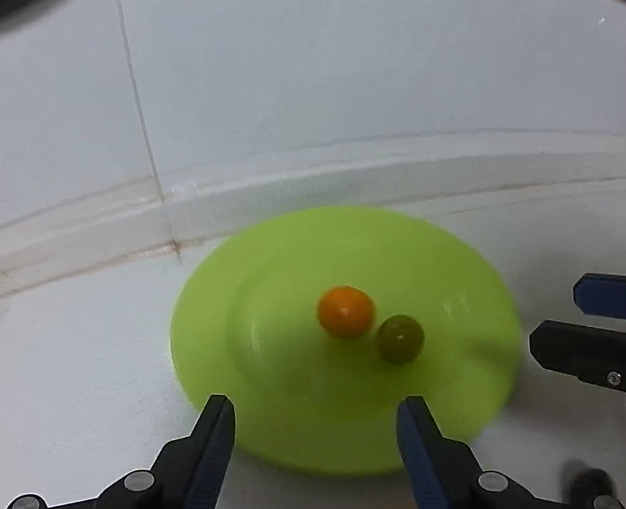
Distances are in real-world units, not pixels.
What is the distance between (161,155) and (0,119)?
0.141 m

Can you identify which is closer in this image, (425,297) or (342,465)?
(342,465)

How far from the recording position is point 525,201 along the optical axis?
14.79 inches

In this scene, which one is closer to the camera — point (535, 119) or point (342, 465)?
point (342, 465)

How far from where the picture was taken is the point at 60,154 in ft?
0.872

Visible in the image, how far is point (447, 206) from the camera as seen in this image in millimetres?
366

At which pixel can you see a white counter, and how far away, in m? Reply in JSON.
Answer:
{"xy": [58, 416], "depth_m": 0.202}

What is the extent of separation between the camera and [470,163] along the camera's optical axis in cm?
36.4

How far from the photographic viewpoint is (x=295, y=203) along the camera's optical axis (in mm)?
343

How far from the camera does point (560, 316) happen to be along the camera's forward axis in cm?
25.2

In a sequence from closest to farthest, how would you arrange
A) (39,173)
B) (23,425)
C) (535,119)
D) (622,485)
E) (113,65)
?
(622,485), (23,425), (113,65), (39,173), (535,119)

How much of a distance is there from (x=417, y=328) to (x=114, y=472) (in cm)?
18.8

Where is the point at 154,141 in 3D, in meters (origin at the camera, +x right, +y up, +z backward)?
(-0.122, 0.090, -0.288)

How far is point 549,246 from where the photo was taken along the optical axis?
1.041 ft

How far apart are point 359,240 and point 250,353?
0.125 metres

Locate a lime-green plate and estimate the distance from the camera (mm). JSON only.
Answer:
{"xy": [465, 278], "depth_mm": 263}

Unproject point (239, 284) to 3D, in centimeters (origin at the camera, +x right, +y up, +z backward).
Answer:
(-5.0, -2.0, -27.1)

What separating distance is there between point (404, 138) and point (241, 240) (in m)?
0.172

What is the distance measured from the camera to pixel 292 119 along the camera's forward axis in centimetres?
31.1
